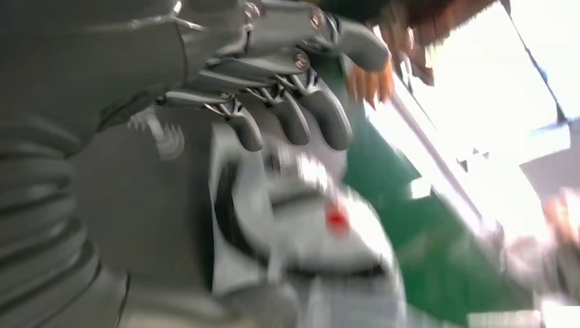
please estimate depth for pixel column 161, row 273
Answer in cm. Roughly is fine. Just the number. 22
